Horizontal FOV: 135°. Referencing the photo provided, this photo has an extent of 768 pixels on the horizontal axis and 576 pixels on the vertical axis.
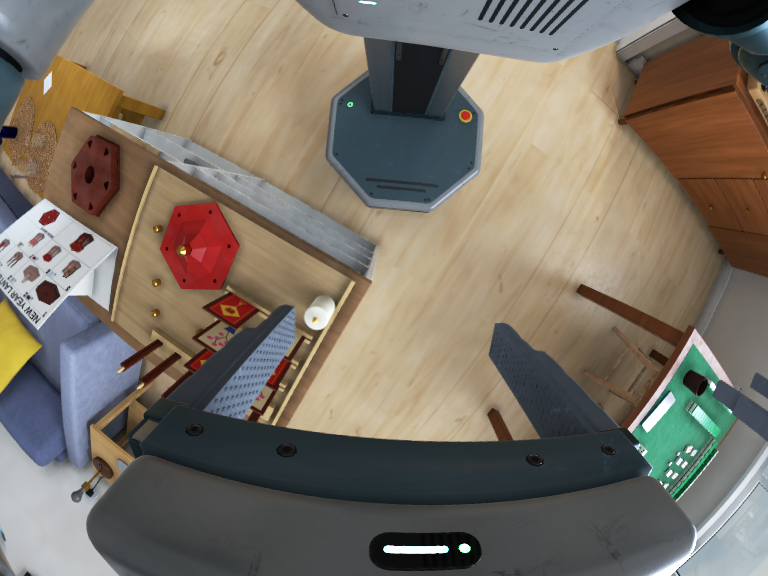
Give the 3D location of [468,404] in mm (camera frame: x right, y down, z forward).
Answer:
(433, 597, 1564)

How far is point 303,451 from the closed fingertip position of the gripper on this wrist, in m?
0.14

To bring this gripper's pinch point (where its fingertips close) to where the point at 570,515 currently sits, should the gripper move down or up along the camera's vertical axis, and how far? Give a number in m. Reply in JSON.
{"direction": "down", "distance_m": 0.017}

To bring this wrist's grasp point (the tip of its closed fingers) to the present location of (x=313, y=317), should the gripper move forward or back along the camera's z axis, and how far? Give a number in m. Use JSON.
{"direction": "forward", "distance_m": 0.362}

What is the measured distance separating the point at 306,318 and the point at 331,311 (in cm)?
5.5

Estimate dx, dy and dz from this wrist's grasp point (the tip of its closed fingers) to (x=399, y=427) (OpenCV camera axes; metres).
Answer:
(0.074, 0.701, 1.394)

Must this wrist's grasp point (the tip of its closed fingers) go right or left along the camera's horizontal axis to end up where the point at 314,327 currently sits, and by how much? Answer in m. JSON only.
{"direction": "left", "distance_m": 0.133}

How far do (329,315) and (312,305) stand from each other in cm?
3.6

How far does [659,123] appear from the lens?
3.004 ft

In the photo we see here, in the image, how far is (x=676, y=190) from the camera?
126.9cm

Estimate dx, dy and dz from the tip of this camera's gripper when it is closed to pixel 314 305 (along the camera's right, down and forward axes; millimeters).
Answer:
(-132, 3, 373)

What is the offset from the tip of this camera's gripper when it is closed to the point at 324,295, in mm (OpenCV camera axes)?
(-126, -13, 441)

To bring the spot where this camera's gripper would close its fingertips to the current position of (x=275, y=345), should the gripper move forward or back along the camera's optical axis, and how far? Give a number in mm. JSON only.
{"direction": "back", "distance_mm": 41}

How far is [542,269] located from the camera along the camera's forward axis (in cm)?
139.5

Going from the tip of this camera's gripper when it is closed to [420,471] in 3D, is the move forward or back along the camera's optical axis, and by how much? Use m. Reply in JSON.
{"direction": "back", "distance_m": 0.143}

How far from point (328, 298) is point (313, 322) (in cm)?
9.2

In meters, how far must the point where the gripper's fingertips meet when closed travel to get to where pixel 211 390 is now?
0.13

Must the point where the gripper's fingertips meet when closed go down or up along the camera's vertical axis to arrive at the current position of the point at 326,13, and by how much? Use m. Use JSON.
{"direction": "up", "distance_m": 0.245}

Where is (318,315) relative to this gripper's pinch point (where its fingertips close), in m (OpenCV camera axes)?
(-0.124, 0.021, 0.370)

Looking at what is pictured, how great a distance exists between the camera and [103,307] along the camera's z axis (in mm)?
677
